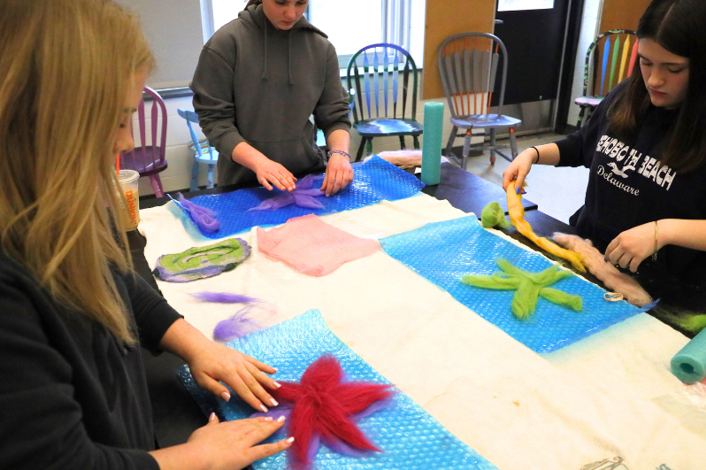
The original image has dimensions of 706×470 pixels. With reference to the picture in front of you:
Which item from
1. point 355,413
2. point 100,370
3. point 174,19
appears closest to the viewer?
point 100,370

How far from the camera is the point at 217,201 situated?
1833 millimetres

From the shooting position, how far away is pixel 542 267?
1386 mm

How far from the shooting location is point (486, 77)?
13.9ft

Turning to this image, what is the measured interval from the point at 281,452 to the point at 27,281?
0.46m

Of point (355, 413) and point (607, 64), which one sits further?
point (607, 64)

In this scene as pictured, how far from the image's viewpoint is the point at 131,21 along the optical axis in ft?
2.11

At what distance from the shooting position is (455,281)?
1.33 meters

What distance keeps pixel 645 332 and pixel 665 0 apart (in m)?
0.82

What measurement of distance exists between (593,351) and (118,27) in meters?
1.00

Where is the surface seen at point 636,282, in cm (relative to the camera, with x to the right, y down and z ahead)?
(68, 11, 129)

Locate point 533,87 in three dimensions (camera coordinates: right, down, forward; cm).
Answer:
(167, -137, 495)

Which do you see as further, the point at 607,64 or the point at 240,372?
the point at 607,64

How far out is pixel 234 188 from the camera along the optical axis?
1957 millimetres

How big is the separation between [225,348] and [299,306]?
0.99ft

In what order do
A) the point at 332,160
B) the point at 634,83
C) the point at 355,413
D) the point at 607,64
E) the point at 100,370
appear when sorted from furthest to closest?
the point at 607,64, the point at 332,160, the point at 634,83, the point at 355,413, the point at 100,370

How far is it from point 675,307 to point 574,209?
8.98ft

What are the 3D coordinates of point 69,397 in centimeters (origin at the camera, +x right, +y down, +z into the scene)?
(-31, 18, 59)

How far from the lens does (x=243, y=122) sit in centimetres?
196

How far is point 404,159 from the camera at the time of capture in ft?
6.95

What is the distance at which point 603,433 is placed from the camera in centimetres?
88

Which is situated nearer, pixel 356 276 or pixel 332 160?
pixel 356 276

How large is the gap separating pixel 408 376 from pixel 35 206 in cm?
69
